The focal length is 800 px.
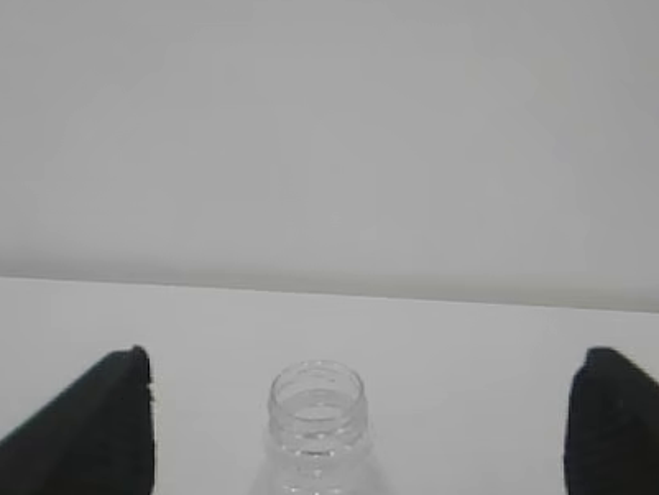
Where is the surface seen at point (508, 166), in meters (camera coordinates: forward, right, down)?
(0.521, 0.117, -0.053)

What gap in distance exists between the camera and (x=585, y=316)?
1.801 feet

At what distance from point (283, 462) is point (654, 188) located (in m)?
0.37

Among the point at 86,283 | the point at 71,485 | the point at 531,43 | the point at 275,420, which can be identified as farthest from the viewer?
the point at 86,283

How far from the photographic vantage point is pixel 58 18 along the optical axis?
499 millimetres

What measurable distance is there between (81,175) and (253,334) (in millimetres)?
163

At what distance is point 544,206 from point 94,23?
1.019ft

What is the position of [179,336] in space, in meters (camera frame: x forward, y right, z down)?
(0.543, -0.099, 0.059)

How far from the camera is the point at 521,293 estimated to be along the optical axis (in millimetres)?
578

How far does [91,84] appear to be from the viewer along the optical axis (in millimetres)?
522

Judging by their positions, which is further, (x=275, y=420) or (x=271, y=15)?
(x=271, y=15)

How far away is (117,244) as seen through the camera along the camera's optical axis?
596 mm

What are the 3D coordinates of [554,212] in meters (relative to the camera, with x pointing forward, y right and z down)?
(0.537, 0.152, -0.023)

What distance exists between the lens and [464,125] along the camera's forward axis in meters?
0.51

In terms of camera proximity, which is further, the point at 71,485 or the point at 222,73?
the point at 222,73

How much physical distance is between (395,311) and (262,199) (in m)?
0.12

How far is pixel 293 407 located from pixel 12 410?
11.83 inches

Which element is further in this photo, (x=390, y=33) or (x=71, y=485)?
(x=390, y=33)

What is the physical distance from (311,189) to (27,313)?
0.21 m

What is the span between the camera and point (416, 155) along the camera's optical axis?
52.4cm

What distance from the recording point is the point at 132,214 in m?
0.58

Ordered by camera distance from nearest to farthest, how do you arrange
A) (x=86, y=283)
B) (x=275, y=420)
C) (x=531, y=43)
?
(x=275, y=420) < (x=531, y=43) < (x=86, y=283)

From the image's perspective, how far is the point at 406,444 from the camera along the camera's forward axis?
45.4 cm
